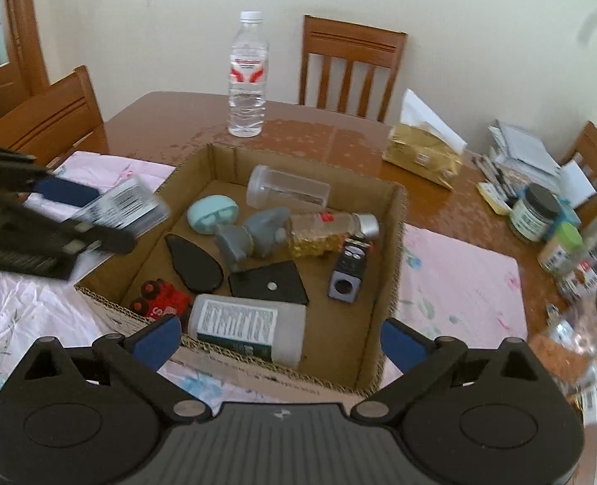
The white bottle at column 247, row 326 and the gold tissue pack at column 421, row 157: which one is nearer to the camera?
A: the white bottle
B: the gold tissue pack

A

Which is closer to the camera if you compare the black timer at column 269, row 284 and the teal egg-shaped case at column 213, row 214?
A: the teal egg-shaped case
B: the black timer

B

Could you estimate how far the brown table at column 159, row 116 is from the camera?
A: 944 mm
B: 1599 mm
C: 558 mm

C

